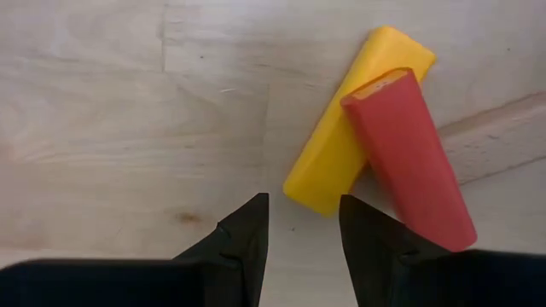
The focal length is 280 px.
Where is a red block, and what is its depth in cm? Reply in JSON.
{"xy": [386, 106], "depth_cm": 9.0}
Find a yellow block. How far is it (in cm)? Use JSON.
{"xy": [330, 162], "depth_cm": 11.0}
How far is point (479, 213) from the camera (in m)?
0.13
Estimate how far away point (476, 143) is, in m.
0.12
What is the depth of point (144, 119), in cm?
11.9
